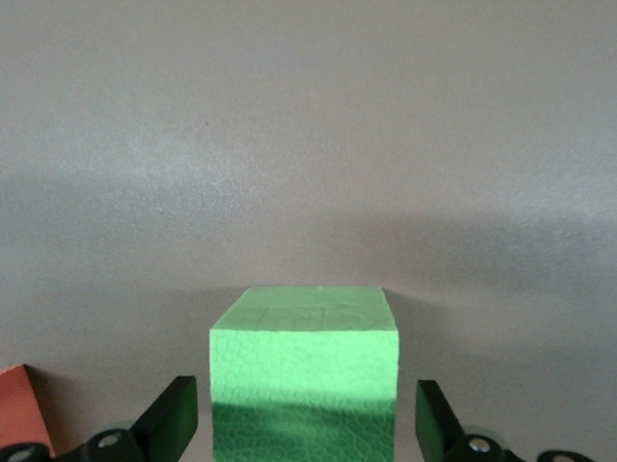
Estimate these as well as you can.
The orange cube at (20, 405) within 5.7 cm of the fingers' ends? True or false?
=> False
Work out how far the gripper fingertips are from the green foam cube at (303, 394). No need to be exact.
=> 4 cm away.
